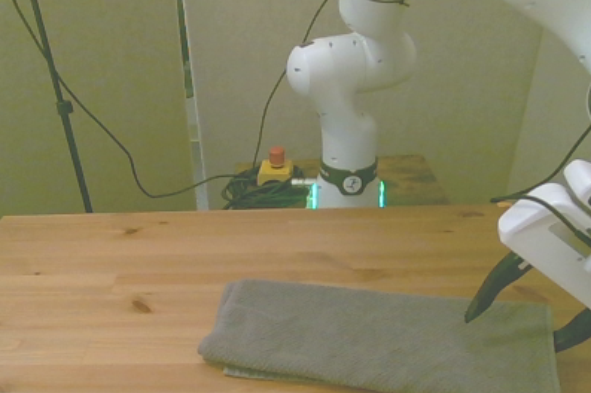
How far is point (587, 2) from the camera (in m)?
0.656
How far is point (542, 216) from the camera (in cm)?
56.8
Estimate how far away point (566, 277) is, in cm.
59.6
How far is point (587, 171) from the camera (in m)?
0.552
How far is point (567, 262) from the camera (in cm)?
58.8
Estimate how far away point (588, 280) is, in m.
0.592
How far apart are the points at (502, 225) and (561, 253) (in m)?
0.063
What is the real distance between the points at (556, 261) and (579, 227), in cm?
4.1
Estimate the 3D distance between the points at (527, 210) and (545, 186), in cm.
3.3
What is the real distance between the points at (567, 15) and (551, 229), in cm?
27.3
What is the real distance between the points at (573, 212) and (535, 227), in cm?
3.7
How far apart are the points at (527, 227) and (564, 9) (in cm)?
27.7
